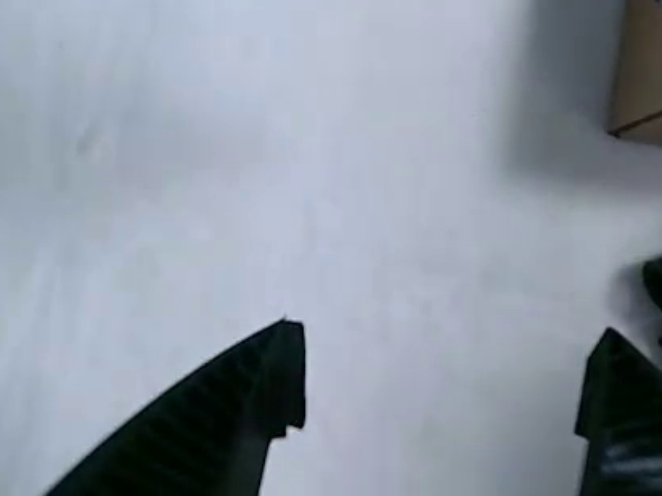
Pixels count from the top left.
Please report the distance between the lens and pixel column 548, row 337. 22.8 cm
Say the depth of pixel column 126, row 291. 21.8 cm
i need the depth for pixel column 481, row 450 22.7 cm
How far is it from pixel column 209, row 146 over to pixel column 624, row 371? 14.4 cm
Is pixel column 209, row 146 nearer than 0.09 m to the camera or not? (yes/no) No
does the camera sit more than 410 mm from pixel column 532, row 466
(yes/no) No
